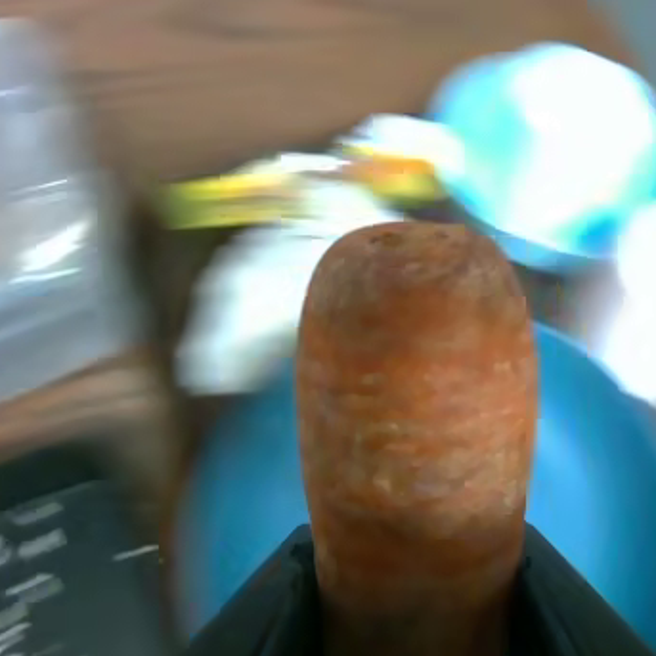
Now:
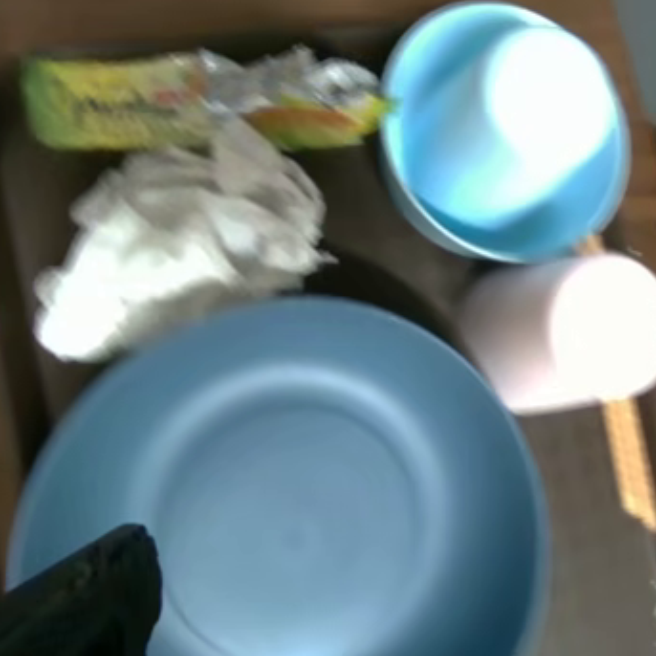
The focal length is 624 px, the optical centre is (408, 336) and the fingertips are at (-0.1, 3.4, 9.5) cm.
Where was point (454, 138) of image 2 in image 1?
[510, 165]
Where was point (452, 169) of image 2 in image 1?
[516, 195]
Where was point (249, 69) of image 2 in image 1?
[328, 153]
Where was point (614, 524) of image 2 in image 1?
out of view
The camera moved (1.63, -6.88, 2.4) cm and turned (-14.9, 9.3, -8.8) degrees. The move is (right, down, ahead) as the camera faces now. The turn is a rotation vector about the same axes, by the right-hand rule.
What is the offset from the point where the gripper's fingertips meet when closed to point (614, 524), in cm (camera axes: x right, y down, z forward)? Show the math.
Same point in image 1: out of view, so can't triangulate
Estimated depth: about 33.1 cm
Right of the camera = (x - centre x) * depth / focal length = (614 - 408) * 33.1 / 624 = 10.9 cm
Down from the camera = (y - centre y) * depth / focal length = (524 - 336) * 33.1 / 624 = 10.0 cm
Offset = (right, down, depth) - fingertips = (10.9, 10.0, 33.1) - (-0.1, 3.4, 9.5) = (11.0, 6.6, 23.6) cm
Would the fingertips close on that exact spot? no
